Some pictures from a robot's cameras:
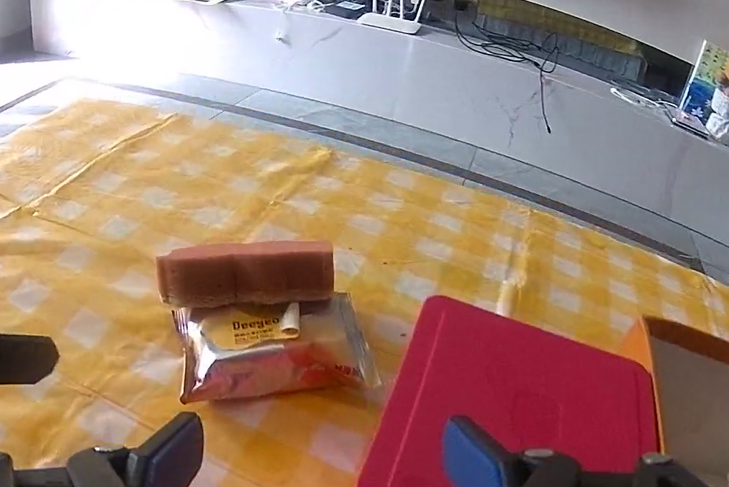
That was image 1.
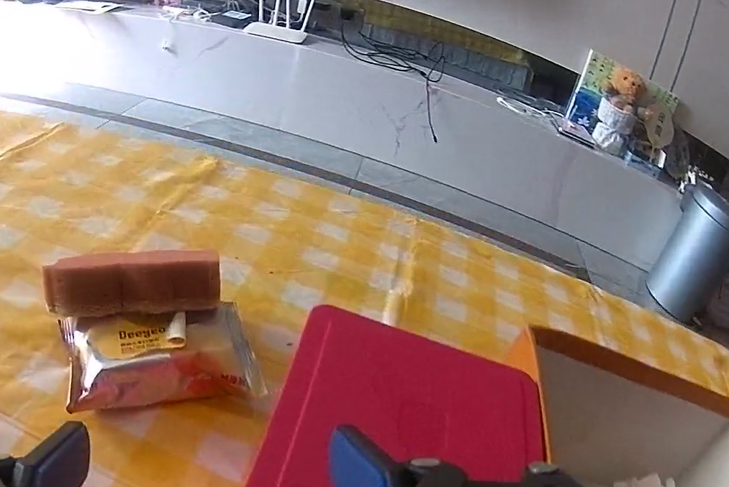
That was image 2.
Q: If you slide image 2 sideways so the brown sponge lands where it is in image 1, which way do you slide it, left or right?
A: Right
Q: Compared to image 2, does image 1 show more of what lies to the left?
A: Yes
